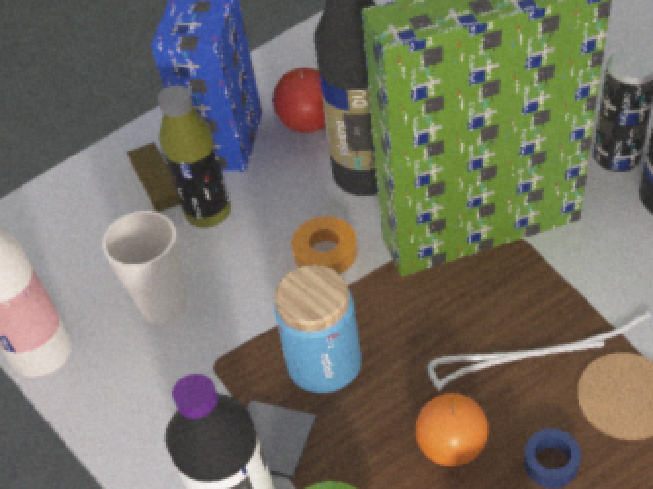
From where the camera stands, is the bottle located at column 219, row 462 or the point at column 499, row 194 closer? The bottle located at column 219, row 462.
Who's farther from the camera here, the point at column 597, row 261 or the jar located at column 317, row 329? The point at column 597, row 261.
quick q: the point at column 642, row 36 farther from cam than the box located at column 485, row 108? Yes.
How far away does the point at column 57, row 175 sit from the point where this was shot, in millimetres? 1170 millimeters.
What is the depth value of the point at column 433, row 435, in millimetres? 852 millimeters.
What is the depth value of the point at column 493, row 251, in millimetres? 1037 millimeters.
Estimate the camera's range to the point at column 448, row 73. Answer in millimetres. 845 millimeters.
